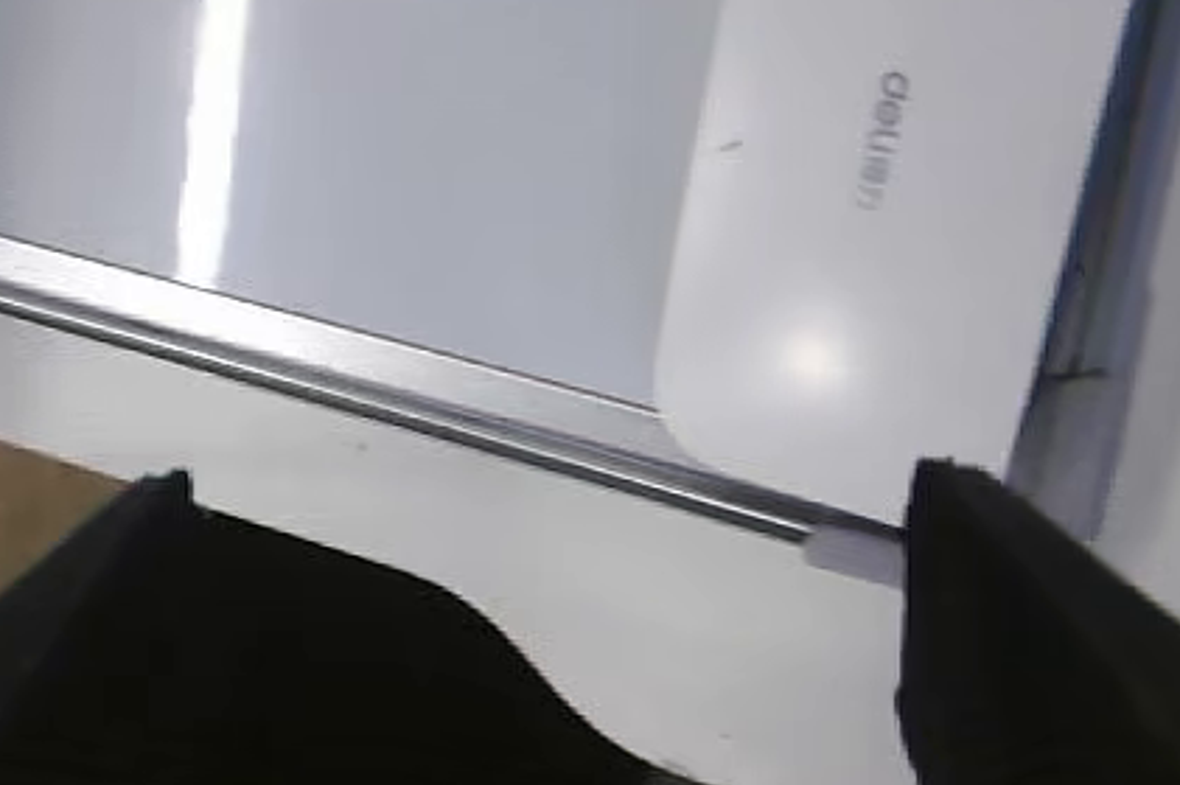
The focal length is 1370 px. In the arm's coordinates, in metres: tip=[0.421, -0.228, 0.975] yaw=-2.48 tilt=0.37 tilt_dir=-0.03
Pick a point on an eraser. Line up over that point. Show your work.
Eraser: pixel (903, 121)
Spot straight below the gripper: (736, 282)
Error right in the image ≈ 0.027 m
Error up in the image ≈ 0.028 m
Image right, in the arm's axes = (cos(yaw), sin(yaw)) = (cos(-2.48), sin(-2.48)) = (-0.789, -0.614)
Image up, in the arm's axes = (-sin(yaw), cos(yaw)) = (0.614, -0.789)
Move = error right × image right + error up × image up = 0.027 × (-0.789, -0.614) + 0.028 × (0.614, -0.789) = (-0.004, -0.039) m
Target = tip + move = (0.421, -0.228) + (-0.004, -0.039) = (0.417, -0.267) m
Distance to move = √((-0.004)² + (-0.039)²) = 0.039 m
Lined up to begin with (within 0.02 m)? 0.039 ≥ 0.02, so no
